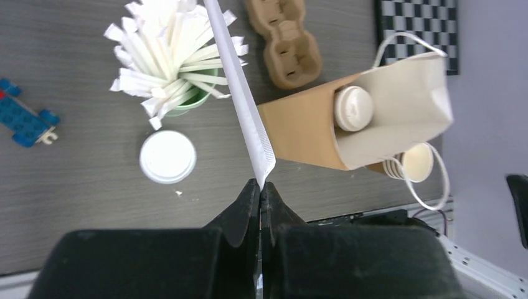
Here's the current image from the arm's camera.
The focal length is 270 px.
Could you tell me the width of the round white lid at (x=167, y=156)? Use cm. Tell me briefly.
Looks like 9 centimeters.

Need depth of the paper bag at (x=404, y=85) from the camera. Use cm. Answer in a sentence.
I'd estimate 46 centimeters.

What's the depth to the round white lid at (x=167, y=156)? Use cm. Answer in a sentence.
It's roughly 46 centimeters from the lens.

